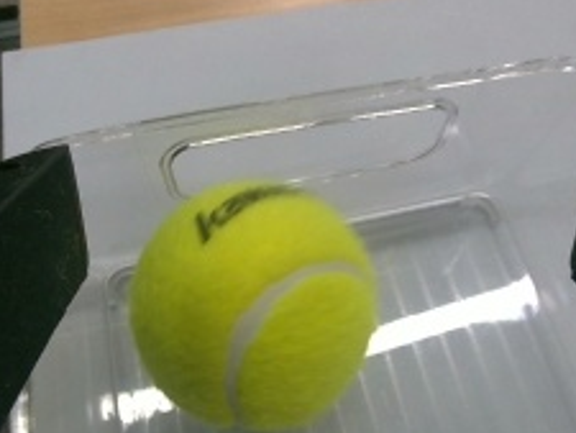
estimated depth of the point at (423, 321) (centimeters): 19.4
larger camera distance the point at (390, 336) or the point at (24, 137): point at (24, 137)
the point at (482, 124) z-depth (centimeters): 18.4
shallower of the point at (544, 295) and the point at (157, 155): point at (157, 155)
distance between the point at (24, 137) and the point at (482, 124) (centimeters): 17.9
